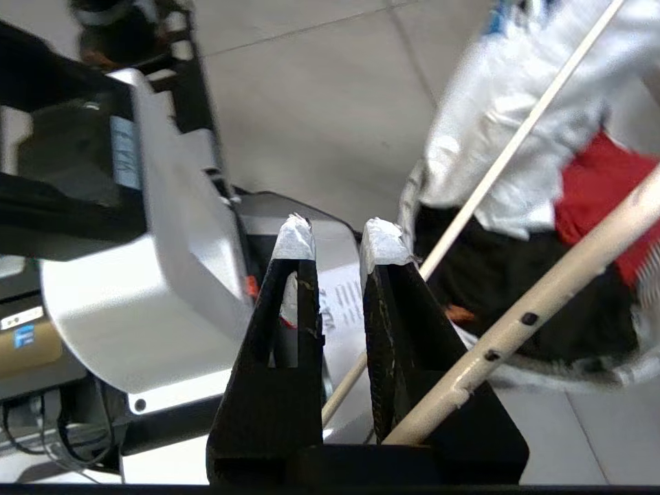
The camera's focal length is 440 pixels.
Tell me how far into the scene pixel (150, 108) sits, measured from the camera. Report lengths in centimetres. Just the number. 26.3
Determine whether pixel (156, 152) is positioned at a distance of less than 20 centimetres from the camera. No
Which object lies further away from the lens, pixel (7, 393) or pixel (163, 243)? pixel (7, 393)
Between pixel (641, 467) and pixel (45, 235), which is at greater depth? pixel (641, 467)
